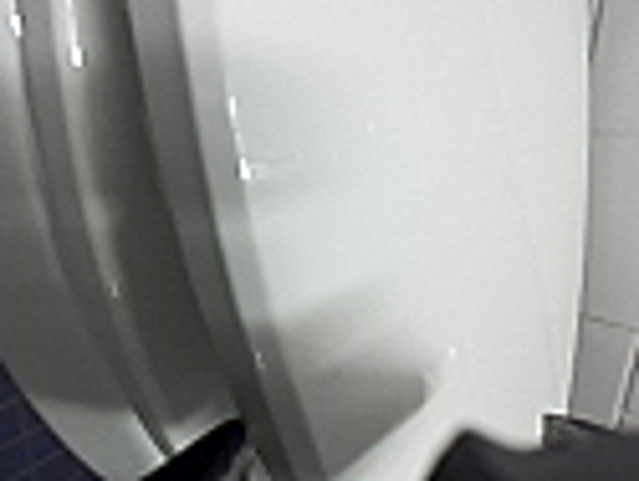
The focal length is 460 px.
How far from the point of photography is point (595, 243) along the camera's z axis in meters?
0.384

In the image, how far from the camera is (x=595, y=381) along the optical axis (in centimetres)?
40.8

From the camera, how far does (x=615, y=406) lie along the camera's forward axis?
40.3cm

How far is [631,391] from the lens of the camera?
393 millimetres

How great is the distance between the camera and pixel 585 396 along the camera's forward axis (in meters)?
0.416

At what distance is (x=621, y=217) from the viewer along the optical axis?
0.369m

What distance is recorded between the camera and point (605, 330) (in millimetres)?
394

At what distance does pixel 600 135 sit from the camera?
0.366m

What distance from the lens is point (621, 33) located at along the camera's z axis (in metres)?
0.345
